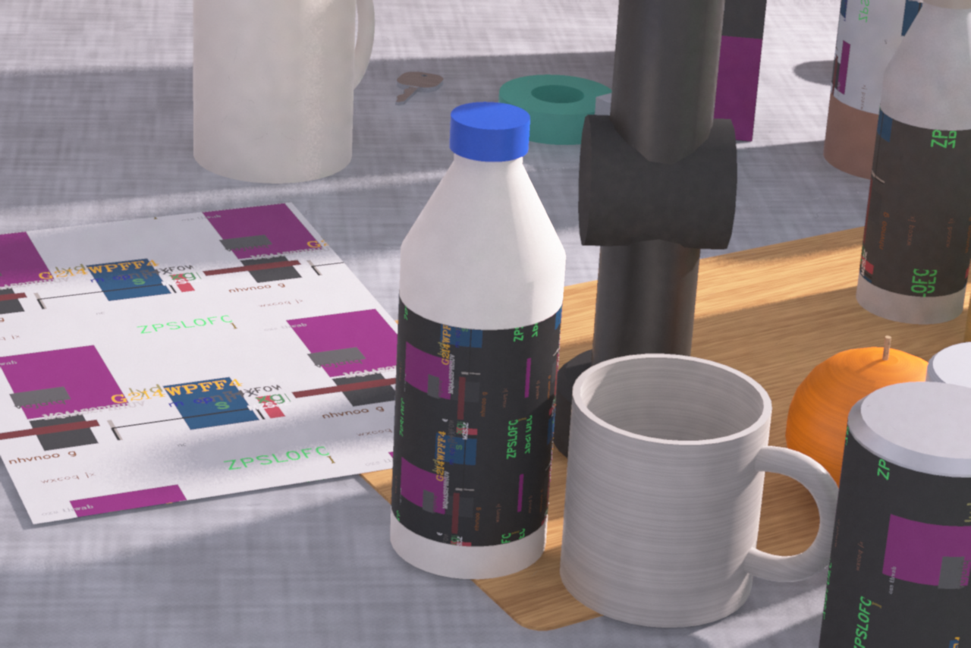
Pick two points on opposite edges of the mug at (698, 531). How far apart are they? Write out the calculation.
Physical span ≈ 10.7 cm
Endpoints: (692, 625), (711, 361)
Span in pixels = √((711 - 692)² + (625 - 361)²) = 265 px
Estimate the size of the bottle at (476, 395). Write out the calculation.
Physical span ≈ 19.1 cm
Endpoints: (468, 578), (489, 102)
Span in pixels = √((489 - 468)² + (578 - 102)²) = 476 px
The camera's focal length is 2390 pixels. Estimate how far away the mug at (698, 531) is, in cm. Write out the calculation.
Depth = focal length · physical span / span in pixels = 2390 · 10.7 / 265 = 96.5 cm
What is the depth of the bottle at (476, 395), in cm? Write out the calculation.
Depth = focal length · physical span / span in pixels = 2390 · 19.1 / 476 = 95.9 cm
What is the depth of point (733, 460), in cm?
90.5
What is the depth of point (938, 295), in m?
1.190
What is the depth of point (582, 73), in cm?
151.9
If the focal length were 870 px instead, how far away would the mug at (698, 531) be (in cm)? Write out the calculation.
Depth = focal length · physical span / span in pixels = 870 · 10.7 / 265 = 35.1 cm
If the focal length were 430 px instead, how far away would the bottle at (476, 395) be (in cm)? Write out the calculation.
Depth = focal length · physical span / span in pixels = 430 · 19.1 / 476 = 17.3 cm
